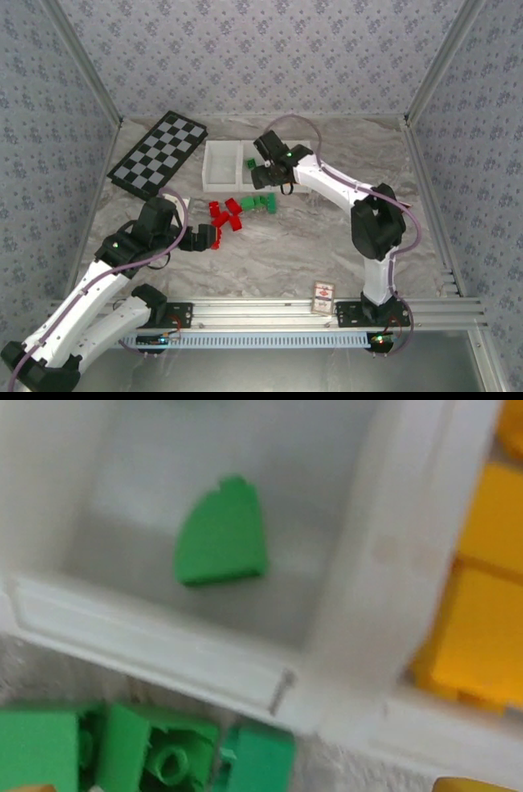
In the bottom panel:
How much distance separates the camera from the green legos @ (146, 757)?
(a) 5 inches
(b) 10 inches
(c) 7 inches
c
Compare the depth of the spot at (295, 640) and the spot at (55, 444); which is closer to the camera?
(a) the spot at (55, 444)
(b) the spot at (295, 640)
a
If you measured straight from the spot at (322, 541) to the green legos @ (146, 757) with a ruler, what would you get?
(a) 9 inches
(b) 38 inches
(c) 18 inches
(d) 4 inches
d
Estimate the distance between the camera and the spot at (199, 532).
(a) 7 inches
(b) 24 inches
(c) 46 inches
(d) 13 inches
a
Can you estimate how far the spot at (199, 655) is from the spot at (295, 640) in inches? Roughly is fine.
2 inches
